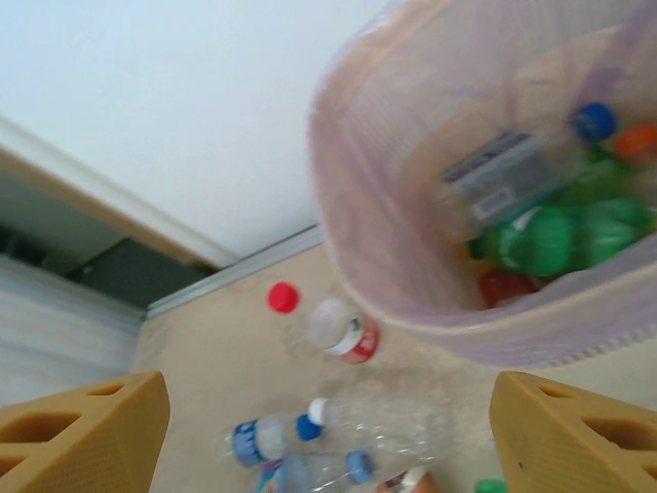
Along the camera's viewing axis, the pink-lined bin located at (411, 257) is 11.4 in out.
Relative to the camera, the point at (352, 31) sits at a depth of 19.4 in.
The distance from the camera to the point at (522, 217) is 13.6 in.
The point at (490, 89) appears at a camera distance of 13.2 in.
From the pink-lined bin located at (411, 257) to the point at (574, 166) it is 6.8 in.
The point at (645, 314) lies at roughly 5.7 in from the camera.
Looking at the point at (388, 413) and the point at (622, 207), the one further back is the point at (388, 413).
